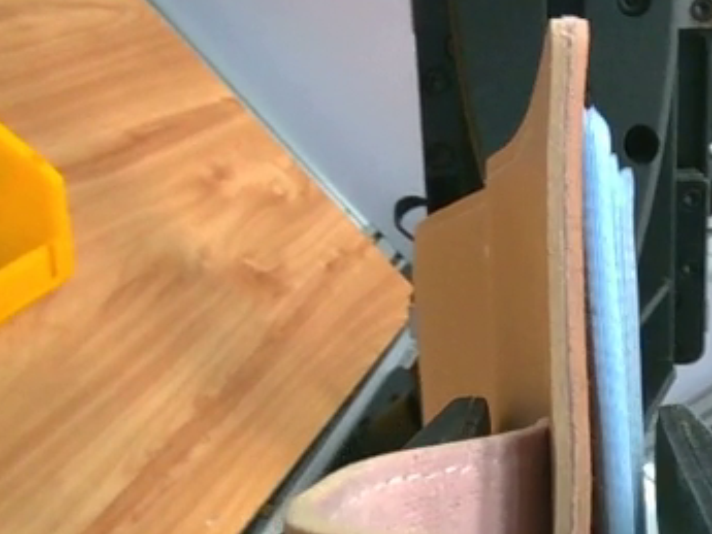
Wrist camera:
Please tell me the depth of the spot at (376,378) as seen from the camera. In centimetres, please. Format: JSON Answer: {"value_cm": 76.6}
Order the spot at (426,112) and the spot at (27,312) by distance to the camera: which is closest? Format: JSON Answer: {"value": "spot at (426,112)"}
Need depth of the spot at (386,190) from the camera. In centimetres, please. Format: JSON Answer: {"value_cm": 95.4}
